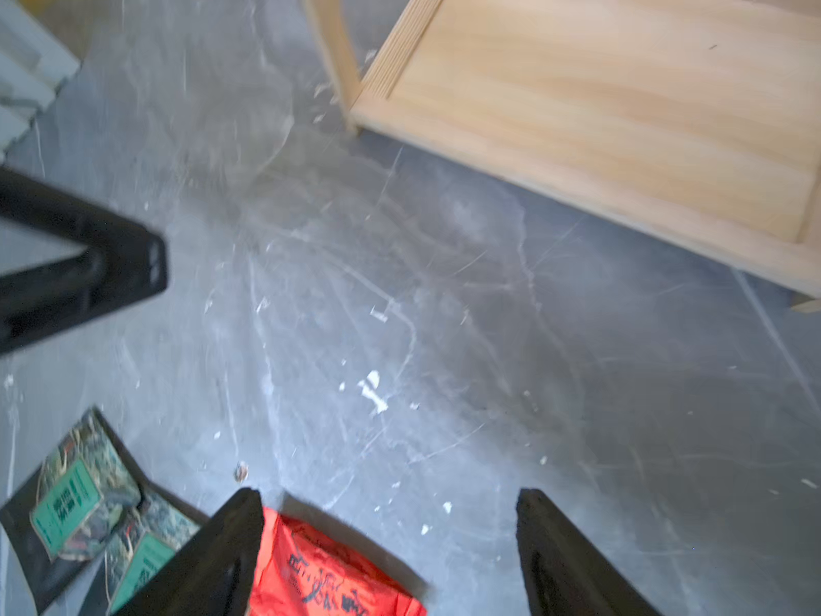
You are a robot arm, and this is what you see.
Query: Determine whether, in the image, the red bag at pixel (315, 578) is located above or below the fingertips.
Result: In the image, the red bag at pixel (315, 578) is below the fingertips.
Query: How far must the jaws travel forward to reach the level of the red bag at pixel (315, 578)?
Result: Around 0.042 meters forward.
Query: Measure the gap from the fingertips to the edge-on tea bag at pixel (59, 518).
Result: 0.272 meters in a straight line.
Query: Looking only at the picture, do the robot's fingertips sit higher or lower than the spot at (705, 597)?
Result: The robot's fingertips are higher in the picture.
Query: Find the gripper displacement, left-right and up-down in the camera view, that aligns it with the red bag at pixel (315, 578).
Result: Go 0.037 meters left and 0.114 meters down.
